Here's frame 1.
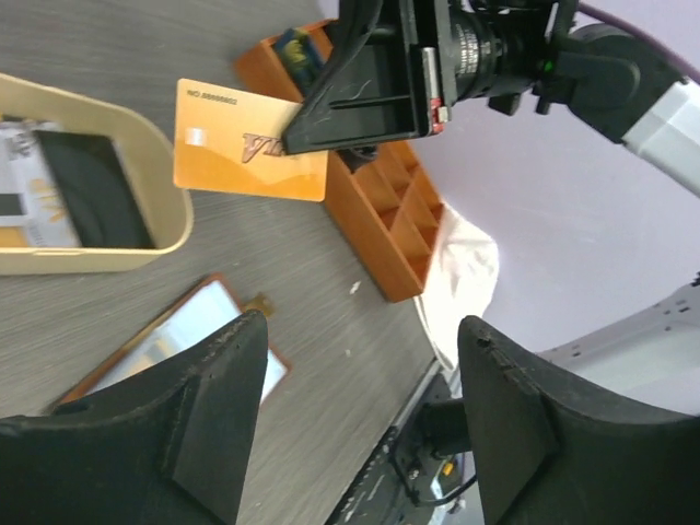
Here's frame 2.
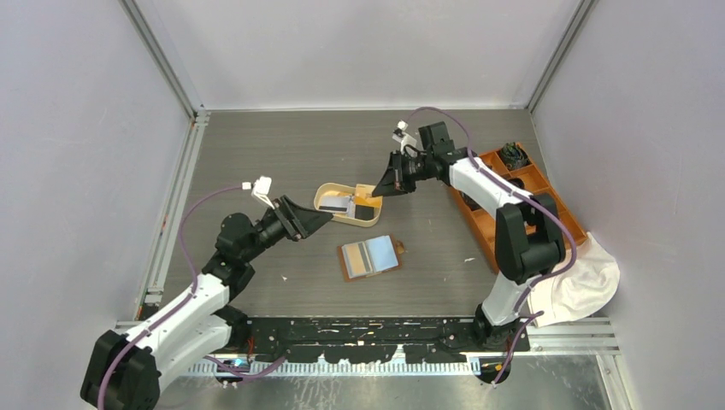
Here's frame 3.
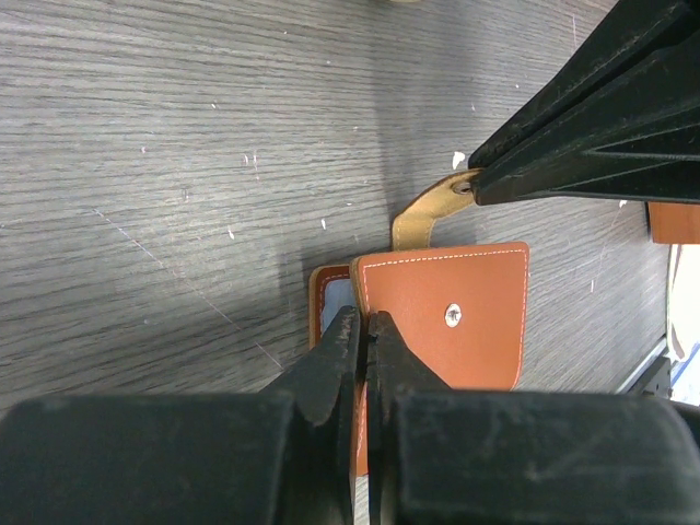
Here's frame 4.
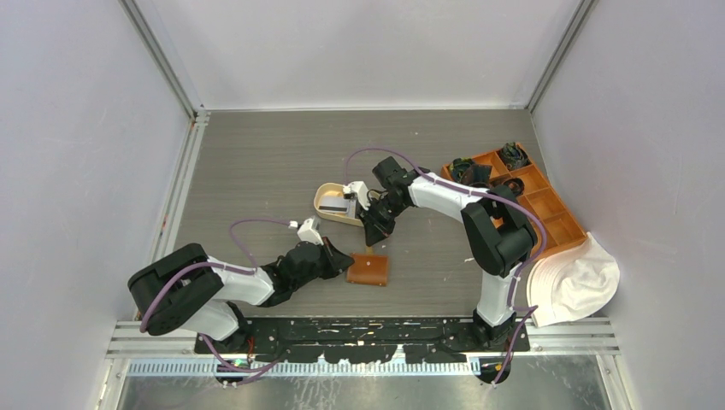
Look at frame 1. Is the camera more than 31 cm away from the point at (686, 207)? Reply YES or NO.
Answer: YES
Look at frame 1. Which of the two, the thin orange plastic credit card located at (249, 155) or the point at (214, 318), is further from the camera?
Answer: the point at (214, 318)
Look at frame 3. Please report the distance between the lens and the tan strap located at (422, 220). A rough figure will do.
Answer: 18 cm
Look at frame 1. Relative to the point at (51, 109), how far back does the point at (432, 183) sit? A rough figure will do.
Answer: 53 cm
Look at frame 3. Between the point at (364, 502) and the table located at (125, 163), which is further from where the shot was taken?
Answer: the point at (364, 502)
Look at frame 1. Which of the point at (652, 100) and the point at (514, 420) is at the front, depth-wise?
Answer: the point at (514, 420)
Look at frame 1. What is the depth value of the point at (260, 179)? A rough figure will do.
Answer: 26 cm
